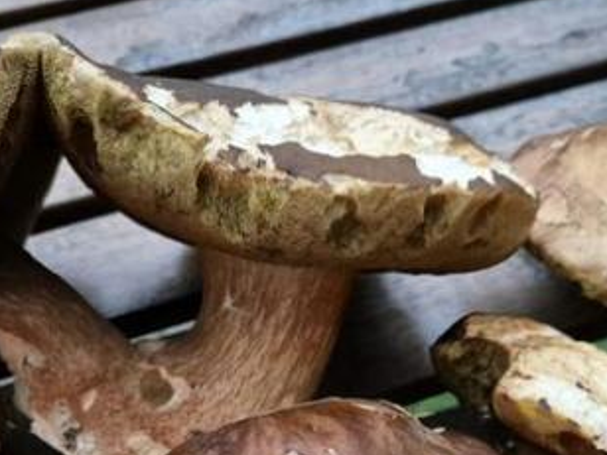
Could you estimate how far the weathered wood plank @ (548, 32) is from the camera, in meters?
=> 0.863 m
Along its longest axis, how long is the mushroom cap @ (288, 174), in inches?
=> 5.8 in
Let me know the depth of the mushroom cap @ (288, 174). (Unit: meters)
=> 0.522 m
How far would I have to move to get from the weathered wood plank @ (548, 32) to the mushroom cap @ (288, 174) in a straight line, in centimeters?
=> 37.5 cm
